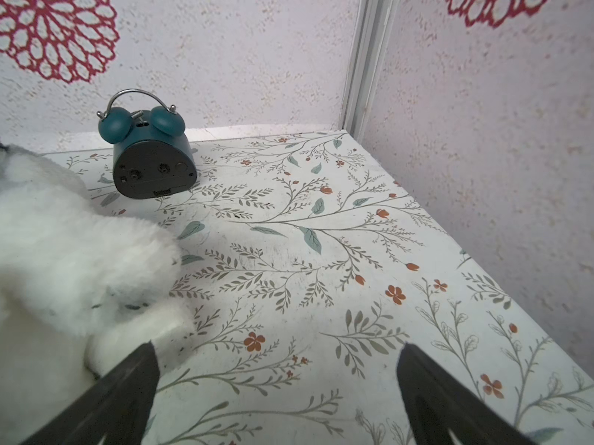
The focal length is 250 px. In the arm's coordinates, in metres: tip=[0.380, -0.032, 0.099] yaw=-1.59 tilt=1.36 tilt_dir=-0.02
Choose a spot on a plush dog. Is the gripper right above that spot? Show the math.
Plush dog: pixel (50, 279)
Spot straight below the gripper: (278, 428)
Gap right in the picture ≈ -0.088 m
Gap up in the picture ≈ 0.018 m
Picture right, in the arm's axes = (cos(yaw), sin(yaw)) = (cos(-1.59), sin(-1.59)) = (-0.019, -1.000)
Picture up, in the arm's axes = (-sin(yaw), cos(yaw)) = (1.000, -0.019)
Move = gap right × picture right + gap up × picture up = -0.088 × (-0.019, -1.000) + 0.018 × (1.000, -0.019) = (0.020, 0.088) m
Goal = tip + move = (0.380, -0.032) + (0.020, 0.088) = (0.400, 0.056) m
Length of the move = √(0.020² + 0.088²) = 0.090 m
Lined up (within 0.02 m)? 0.090 ≥ 0.02, so no
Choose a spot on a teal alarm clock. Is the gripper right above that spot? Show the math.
Teal alarm clock: pixel (154, 170)
Spot straight below the gripper: (278, 428)
Gap right in the picture ≈ -0.140 m
Gap up in the picture ≈ 0.203 m
Picture right, in the arm's axes = (cos(yaw), sin(yaw)) = (cos(-1.59), sin(-1.59)) = (-0.019, -1.000)
Picture up, in the arm's axes = (-sin(yaw), cos(yaw)) = (1.000, -0.019)
Move = gap right × picture right + gap up × picture up = -0.140 × (-0.019, -1.000) + 0.203 × (1.000, -0.019) = (0.206, 0.136) m
Goal = tip + move = (0.380, -0.032) + (0.206, 0.136) = (0.586, 0.104) m
Length of the move = √(0.206² + 0.136²) = 0.247 m
Lined up (within 0.02 m)? 0.247 ≥ 0.02, so no
